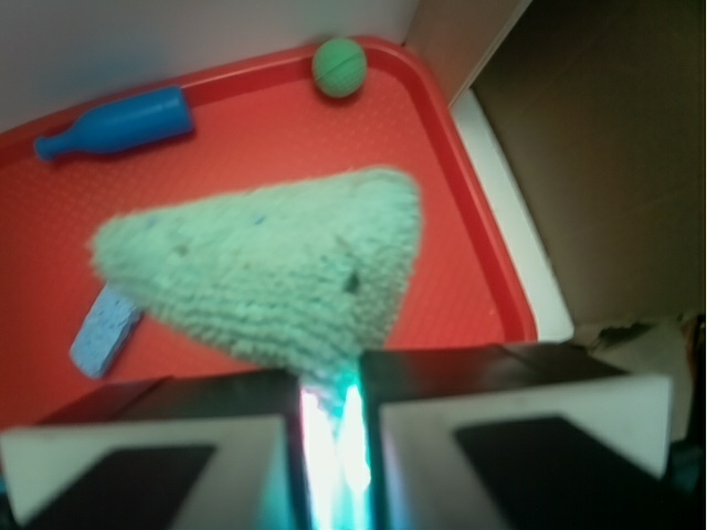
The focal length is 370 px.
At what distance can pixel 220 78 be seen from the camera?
28.1 cm

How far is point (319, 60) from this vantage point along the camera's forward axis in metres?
0.280

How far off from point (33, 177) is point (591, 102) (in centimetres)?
41.0

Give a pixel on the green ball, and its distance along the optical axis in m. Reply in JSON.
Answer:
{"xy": [338, 66], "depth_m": 0.279}

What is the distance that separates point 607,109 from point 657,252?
0.320 feet

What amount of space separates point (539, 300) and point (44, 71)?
420mm

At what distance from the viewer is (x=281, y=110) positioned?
297 mm

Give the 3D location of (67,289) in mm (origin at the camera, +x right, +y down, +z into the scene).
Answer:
(-196, 14, 256)

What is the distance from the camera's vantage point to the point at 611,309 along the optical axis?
0.268m

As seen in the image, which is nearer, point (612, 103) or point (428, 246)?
point (612, 103)

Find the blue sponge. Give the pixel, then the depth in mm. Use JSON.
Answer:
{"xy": [104, 332], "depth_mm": 237}

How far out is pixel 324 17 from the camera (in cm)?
27.6

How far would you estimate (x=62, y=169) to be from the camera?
26.8 centimetres

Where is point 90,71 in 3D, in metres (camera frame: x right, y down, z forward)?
(-0.177, -0.143, 0.244)

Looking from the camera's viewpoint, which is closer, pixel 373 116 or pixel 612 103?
pixel 612 103

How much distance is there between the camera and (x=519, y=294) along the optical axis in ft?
0.929

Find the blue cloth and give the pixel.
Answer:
[275, 265]

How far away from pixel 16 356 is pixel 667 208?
446 mm

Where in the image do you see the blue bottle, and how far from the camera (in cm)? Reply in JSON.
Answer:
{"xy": [115, 123], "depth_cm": 25.3}

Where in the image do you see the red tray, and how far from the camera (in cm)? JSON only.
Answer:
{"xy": [487, 254], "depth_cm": 29.3}

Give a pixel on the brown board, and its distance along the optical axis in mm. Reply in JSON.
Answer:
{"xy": [598, 155], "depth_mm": 238}

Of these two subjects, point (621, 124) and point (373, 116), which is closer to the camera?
point (621, 124)

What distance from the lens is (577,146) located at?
252 mm
